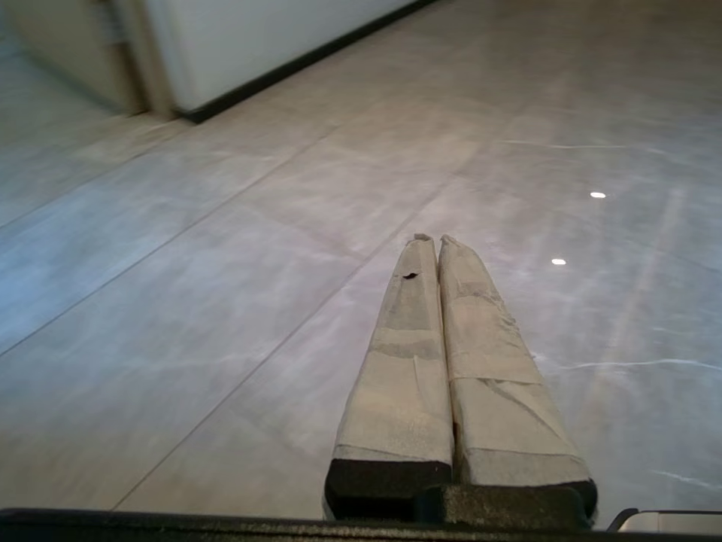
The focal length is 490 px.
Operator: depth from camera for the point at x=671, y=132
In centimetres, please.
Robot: approximately 147.7 cm
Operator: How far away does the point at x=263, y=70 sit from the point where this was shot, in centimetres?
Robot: approximately 170.4 cm
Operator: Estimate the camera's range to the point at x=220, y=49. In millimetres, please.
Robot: approximately 1524 mm
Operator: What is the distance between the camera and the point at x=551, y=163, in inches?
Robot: approximately 53.7 in
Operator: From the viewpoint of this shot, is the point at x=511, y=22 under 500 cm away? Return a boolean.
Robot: true
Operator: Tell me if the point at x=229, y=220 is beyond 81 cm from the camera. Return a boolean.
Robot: true
